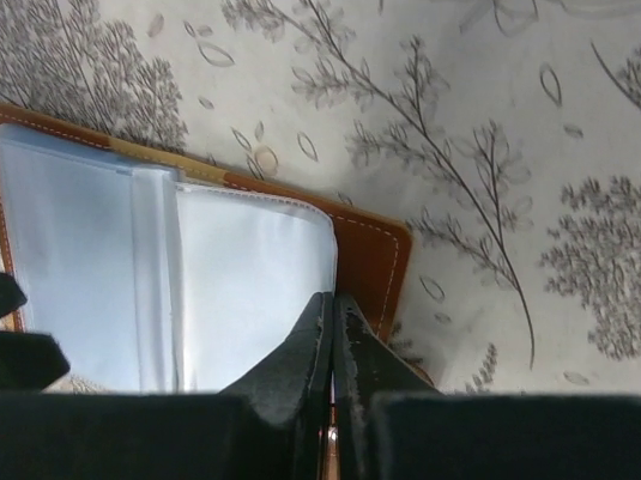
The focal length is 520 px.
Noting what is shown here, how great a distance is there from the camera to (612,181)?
112 millimetres

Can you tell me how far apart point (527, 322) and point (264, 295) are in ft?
0.252

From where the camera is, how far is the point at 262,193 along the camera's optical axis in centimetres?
15.3

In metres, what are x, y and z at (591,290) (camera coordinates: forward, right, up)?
(0.123, 0.066, -0.012)

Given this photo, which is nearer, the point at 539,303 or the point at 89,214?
the point at 539,303

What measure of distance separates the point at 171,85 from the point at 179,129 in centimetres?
1.3

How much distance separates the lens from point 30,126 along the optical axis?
184 mm

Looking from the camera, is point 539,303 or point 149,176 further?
point 149,176

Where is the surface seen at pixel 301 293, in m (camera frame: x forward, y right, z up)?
(0.155, -0.006, -0.016)

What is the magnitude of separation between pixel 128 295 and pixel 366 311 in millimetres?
86

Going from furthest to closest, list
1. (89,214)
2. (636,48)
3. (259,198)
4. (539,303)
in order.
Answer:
(89,214), (259,198), (539,303), (636,48)

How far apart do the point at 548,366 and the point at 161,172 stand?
12.5 centimetres

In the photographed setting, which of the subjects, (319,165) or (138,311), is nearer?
(319,165)

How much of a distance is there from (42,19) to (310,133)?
98 millimetres

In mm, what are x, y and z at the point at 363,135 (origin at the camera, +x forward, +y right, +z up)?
(134, 11, 27)

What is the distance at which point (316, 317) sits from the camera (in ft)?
0.387

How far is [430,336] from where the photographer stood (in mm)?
147

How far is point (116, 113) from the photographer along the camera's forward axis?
6.53 inches

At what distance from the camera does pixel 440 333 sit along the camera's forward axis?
0.477ft

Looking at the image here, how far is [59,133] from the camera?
178mm

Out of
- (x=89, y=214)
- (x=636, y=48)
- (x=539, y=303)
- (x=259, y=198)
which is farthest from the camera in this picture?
(x=89, y=214)

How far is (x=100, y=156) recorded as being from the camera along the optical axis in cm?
17.0

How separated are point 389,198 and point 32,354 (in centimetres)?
9.8
